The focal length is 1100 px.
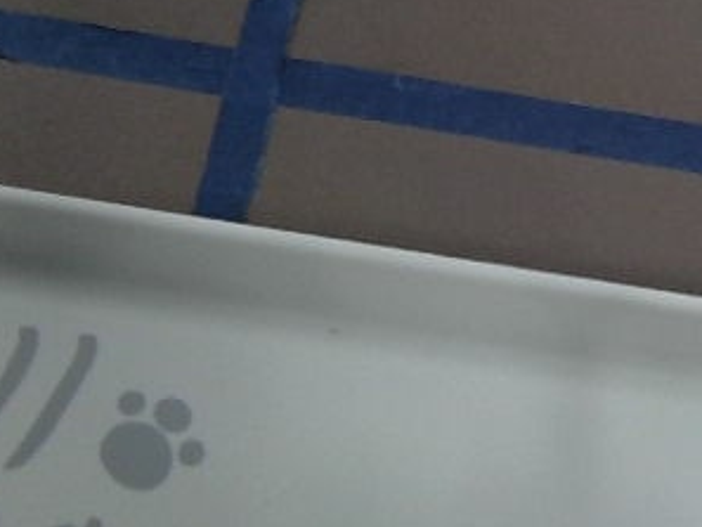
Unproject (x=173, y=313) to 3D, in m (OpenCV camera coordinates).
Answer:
(-0.029, 0.008, 0.193)

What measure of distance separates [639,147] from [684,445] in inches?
2.17

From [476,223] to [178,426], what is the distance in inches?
2.40

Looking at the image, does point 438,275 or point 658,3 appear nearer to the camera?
point 438,275

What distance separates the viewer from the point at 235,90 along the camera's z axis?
0.679 ft

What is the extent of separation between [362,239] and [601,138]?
0.048 meters

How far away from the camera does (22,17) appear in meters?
0.214

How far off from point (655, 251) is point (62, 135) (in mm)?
109

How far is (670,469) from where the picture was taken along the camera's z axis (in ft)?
0.586

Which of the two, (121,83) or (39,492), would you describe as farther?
(121,83)

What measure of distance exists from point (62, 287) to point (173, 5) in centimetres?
5.8

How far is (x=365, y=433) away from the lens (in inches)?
7.27

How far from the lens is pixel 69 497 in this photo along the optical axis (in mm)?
185

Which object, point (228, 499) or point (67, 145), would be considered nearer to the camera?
point (228, 499)

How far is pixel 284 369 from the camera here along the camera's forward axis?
0.189 m

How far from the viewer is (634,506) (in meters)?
0.177

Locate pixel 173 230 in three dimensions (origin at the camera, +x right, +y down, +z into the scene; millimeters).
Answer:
(-29, -6, 186)

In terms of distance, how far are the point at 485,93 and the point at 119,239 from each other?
0.229 feet

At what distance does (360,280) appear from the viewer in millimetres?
186

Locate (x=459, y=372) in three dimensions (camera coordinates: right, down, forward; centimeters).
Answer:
(1.8, 1.8, 18.6)

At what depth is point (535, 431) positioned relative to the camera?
7.18 inches
